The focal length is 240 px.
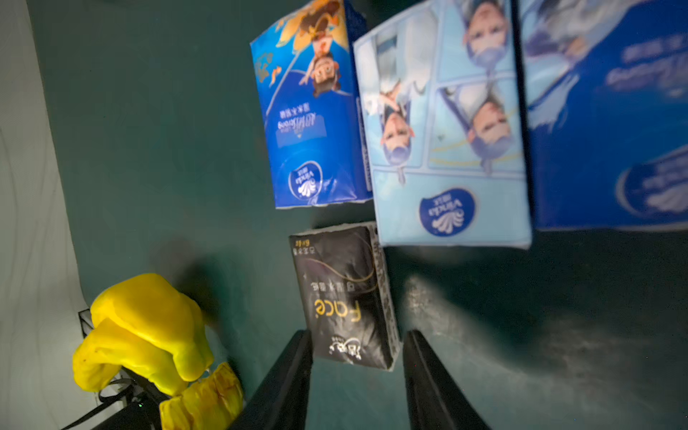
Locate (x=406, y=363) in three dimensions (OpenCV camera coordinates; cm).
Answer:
(2.2, 5.3, 9.0)

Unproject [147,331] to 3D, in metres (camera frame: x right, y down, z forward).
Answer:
(-0.142, 0.079, 0.171)

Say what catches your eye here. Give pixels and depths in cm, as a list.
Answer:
- black packet (346, 297): 10.9 cm

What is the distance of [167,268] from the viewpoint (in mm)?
246

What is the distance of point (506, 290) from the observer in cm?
9.7

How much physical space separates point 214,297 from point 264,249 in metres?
0.083

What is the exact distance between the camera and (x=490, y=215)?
7.3cm

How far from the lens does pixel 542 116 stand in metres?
0.064

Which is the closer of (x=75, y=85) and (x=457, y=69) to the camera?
(x=457, y=69)

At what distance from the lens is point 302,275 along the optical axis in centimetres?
12.0

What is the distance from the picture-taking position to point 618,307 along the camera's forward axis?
0.081 m

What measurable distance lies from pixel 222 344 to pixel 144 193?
167 mm

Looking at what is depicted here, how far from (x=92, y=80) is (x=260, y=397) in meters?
0.400

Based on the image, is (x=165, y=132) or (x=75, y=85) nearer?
(x=165, y=132)

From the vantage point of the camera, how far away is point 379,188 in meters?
0.090

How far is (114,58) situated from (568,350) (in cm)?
40.6

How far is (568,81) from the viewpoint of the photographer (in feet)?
0.199

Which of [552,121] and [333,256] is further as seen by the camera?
[333,256]
